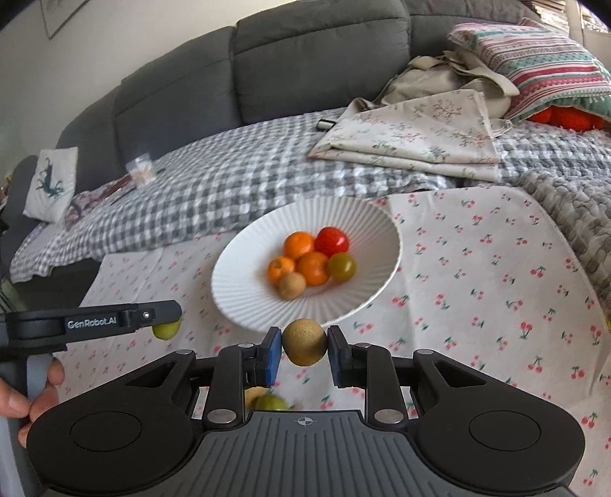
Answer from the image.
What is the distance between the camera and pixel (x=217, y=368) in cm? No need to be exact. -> 8 centimetres.
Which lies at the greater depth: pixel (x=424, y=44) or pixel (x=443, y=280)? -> Pixel (x=424, y=44).
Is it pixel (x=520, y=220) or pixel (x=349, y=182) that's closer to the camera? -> Pixel (x=520, y=220).
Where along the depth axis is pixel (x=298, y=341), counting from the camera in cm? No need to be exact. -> 13 centimetres.
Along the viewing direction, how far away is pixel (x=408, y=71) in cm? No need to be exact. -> 61 centimetres.
